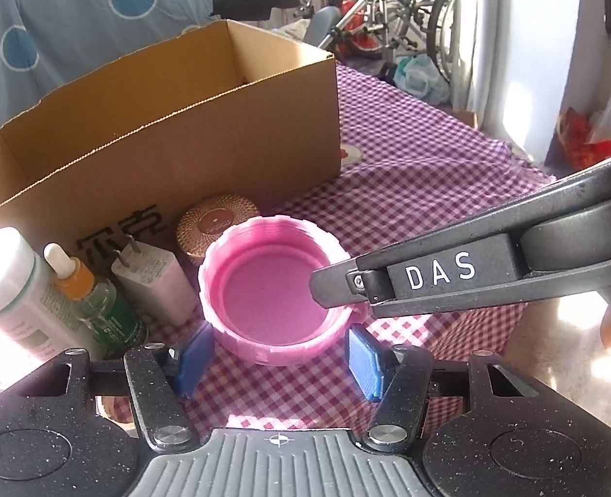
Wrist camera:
Tell me how far into the scene the surface at (369, 8) sits, measured from the camera. Use m. Roughly is fine.
=> 0.96
Tell me how far into the scene the pale pink plug charger seen at (158, 283) sits, measured from the camera. Use m. Roughly is fine.
=> 0.20
Tell me how far into the scene the open cardboard box seen at (182, 142) sits, measured from the camera. Use m. Roughly is fine.
=> 0.21
Tell me how far into the scene the gold round tin seen at (216, 220) sits, measured from the camera. Use m. Roughly is fine.
=> 0.23
Tell me how far into the scene the white bottle seen at (12, 292) sits, measured from the camera. Use m. Roughly is fine.
=> 0.14
Tell me how far into the scene the dropper bottle seen at (95, 298) sits, measured from the camera. Use m. Roughly is fine.
=> 0.18
Looking at this photo, what's the depth of the pink ribbed lid seen at (270, 298), in m? Roughly is fine.
=> 0.16
Compute the depth of the purple checked cloth seen at (401, 177) in camera coordinates. Use m. Roughly is fine.
=> 0.30
